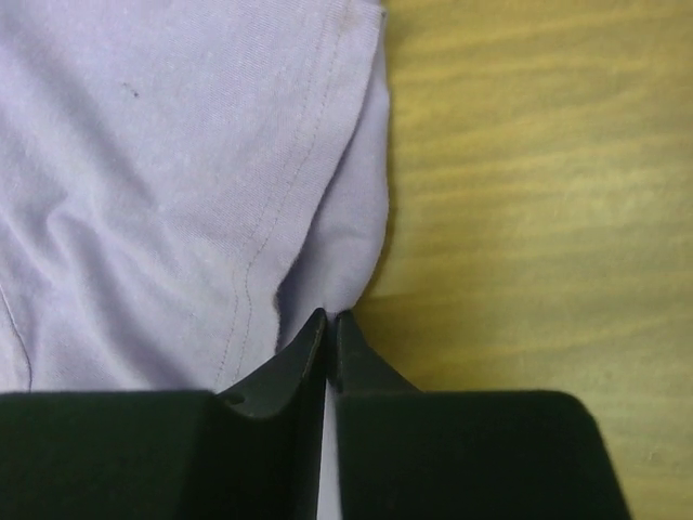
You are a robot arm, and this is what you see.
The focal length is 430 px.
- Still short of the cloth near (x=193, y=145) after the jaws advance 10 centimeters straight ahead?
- no
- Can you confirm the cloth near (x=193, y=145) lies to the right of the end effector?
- no
